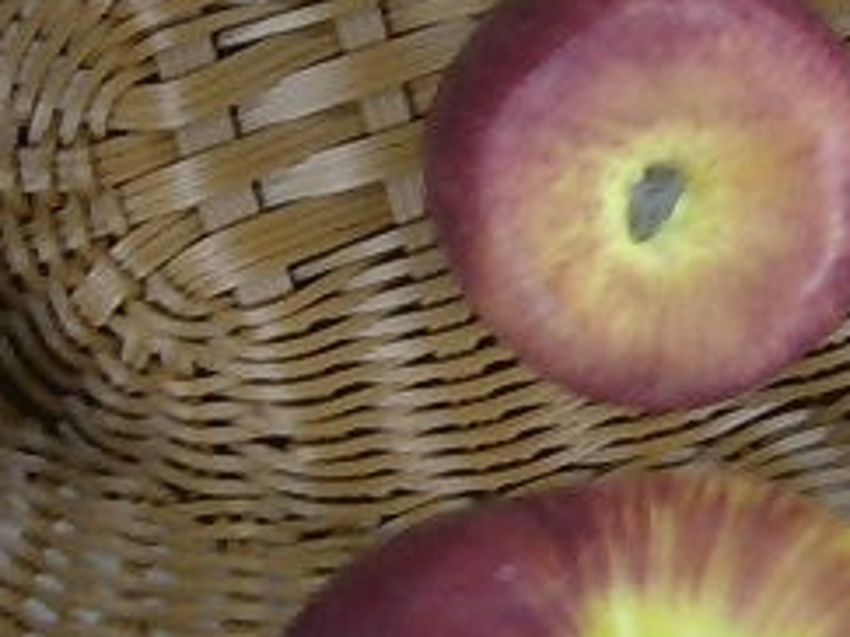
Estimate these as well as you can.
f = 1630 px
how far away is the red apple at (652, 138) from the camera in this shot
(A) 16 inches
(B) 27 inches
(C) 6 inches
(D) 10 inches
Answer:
D
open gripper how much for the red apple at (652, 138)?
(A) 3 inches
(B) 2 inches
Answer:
A
